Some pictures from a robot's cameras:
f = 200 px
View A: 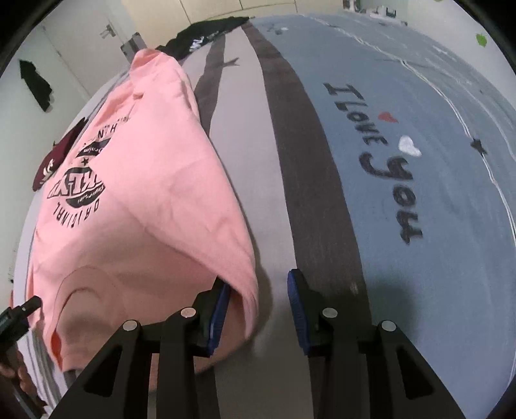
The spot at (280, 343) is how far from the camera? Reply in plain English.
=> The spot at (280, 343) sits about 10.3 cm away.
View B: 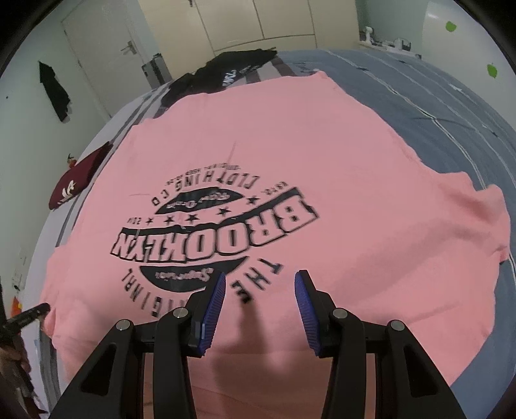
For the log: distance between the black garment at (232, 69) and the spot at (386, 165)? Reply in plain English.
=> roughly 60.1 cm
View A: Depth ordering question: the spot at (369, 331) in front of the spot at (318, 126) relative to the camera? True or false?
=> true
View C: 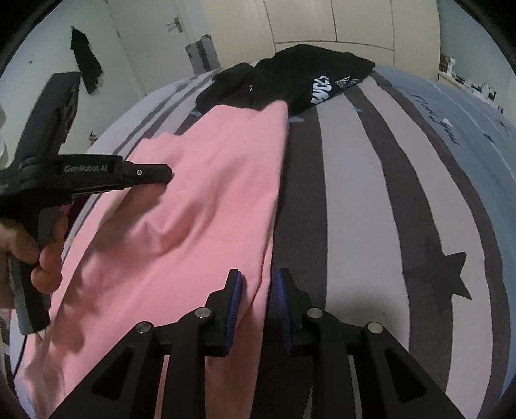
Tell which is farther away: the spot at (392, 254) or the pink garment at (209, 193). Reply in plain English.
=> The pink garment at (209, 193) is the farther one.
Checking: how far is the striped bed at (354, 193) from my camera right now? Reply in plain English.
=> Approximately 15.7 cm.
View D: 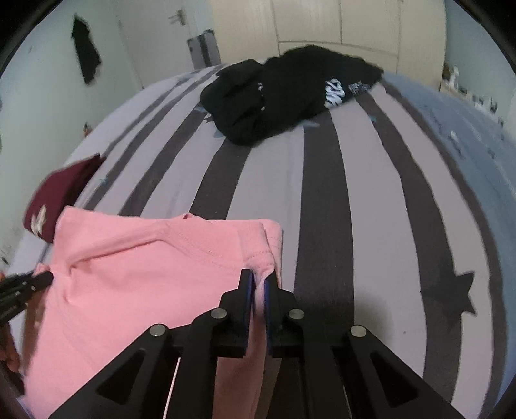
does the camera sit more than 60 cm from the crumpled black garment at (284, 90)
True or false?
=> false
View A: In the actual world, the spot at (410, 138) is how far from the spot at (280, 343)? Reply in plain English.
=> Approximately 20.6 cm.
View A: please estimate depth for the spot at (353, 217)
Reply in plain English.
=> 12.3 cm, roughly.
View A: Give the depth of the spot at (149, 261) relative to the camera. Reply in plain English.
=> I'd estimate 12.6 cm.
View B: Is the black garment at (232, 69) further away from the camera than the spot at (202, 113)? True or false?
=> true
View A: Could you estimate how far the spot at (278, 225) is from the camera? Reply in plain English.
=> Estimated at 13.2 cm.
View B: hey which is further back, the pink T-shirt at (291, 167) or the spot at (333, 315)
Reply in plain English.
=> The pink T-shirt at (291, 167) is deeper.
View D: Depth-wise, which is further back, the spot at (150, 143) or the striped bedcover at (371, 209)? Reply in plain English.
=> The more distant is the spot at (150, 143).
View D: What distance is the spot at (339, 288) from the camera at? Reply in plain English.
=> Roughly 11.9 cm.
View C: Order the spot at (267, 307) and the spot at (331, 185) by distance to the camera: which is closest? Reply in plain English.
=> The spot at (267, 307), I think.
